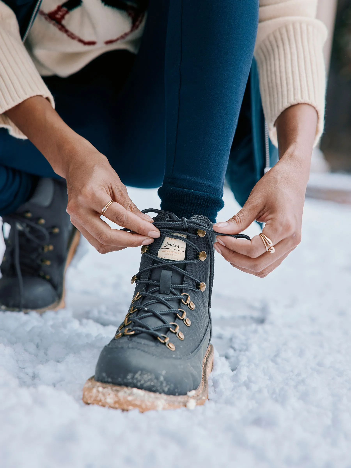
Work out how far the rubber toe cap at pixel <149, 371> is from the camera's viewpoint. Give it in centimeters. A rough figure will do. -> approximately 48 centimetres
Let me check the distance from the black shoelace at pixel <175, 293> to the rubber toe cap at pixel <149, 371>. Give it in centimeters. A rough figure will do. -> approximately 9 centimetres
Who's farther from the camera here, the surface at <14, 182> or the navy lace-up boot at pixel <163, 324>? -> the surface at <14, 182>
what is distance of the black shoelace at pixel <175, 293> to the camera
Give it in centimeters. A rough figure will do. -> approximately 55 centimetres
Tell me how far into the scene the surface at <315, 105> sits, measured from the camera. Give it in centimeters. A rough figure will do. -> approximately 66 centimetres
closer one? the surface at <111, 362> / the surface at <54, 219> -> the surface at <111, 362>
Compute the depth of the navy ribbed sock cuff at pixel <189, 202> in camera coordinates. Give it in centimeters. A rough figure will do. -> approximately 55 centimetres
How much is the distance from the surface at <315, 105> to the navy ribbed sock cuff at pixel <189, 202>, in centimeters? A rough figure will do. -> approximately 22 centimetres
